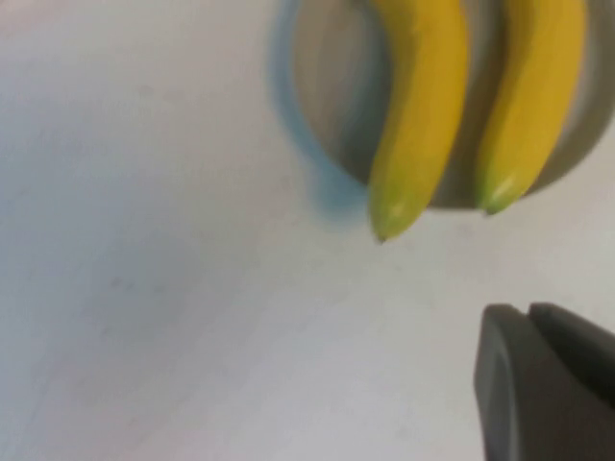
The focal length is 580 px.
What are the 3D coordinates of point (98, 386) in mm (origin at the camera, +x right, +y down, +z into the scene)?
(-110, 76, 312)

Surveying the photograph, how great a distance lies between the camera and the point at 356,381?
30.5 cm

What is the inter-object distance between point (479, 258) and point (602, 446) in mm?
259

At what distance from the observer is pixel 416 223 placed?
1.066ft

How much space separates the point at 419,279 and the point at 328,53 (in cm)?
14.2

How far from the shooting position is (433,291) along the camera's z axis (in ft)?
1.035

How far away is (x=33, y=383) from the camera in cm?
31.4

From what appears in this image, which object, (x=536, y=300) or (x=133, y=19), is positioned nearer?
(x=536, y=300)

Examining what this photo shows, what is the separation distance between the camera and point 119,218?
334mm

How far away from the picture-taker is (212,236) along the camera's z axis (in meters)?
0.329

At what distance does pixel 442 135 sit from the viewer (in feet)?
0.943

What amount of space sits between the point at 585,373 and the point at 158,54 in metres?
0.325

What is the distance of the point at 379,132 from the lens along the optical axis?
1.090 feet

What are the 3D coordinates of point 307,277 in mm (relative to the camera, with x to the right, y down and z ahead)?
(1, 19, 321)

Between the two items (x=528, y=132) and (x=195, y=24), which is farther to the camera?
(x=195, y=24)

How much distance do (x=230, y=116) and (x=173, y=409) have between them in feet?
0.550

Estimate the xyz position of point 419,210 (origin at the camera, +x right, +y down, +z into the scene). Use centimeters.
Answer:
(5.6, -1.6, 28.9)

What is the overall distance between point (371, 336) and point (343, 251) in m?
0.049

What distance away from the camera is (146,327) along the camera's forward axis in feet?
1.043

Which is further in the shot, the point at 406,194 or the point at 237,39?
the point at 237,39

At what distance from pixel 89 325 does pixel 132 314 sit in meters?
0.023
